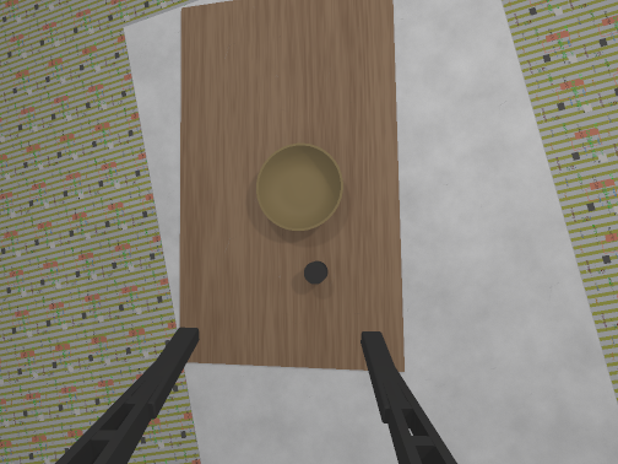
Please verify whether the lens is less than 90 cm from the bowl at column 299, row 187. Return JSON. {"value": true}
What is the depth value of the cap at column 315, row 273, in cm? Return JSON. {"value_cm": 38.5}
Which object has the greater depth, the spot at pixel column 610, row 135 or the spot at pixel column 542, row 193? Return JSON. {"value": "spot at pixel column 610, row 135"}
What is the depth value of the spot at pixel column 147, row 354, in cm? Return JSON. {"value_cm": 141.8}
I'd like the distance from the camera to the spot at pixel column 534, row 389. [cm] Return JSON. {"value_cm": 36.8}
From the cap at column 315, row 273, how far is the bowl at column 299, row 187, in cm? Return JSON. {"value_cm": 11.7}
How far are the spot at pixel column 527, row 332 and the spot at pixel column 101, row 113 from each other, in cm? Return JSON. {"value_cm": 185.5}
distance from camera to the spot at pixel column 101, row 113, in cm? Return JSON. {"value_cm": 151.7}
